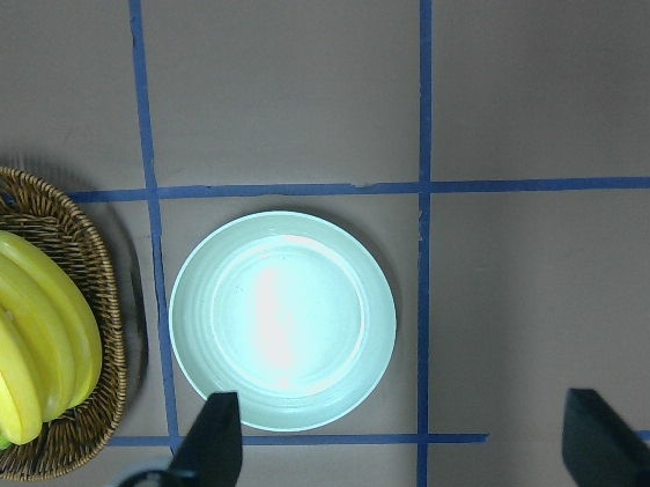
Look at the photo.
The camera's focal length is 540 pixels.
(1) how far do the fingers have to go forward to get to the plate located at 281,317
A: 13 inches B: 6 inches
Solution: A
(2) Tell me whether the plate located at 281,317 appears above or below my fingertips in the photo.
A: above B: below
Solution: A
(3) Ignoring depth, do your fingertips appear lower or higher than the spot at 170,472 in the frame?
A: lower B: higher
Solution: B
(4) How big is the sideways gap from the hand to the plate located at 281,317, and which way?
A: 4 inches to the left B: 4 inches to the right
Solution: A
